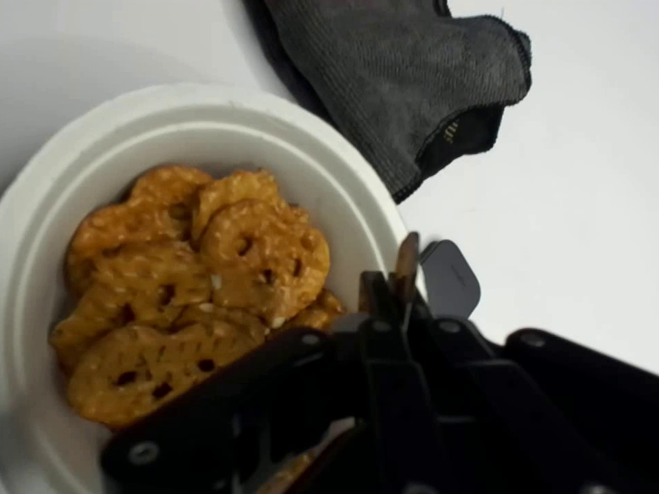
closer: pixel column 440, row 99 or pixel column 564, row 143: Pixel column 440, row 99
closer: pixel column 619, row 130 or pixel column 359, row 53: Pixel column 359, row 53
closer: pixel column 360, row 260 or pixel column 187, row 293: Pixel column 187, row 293
pixel column 46, row 259 depth estimate: 14 cm
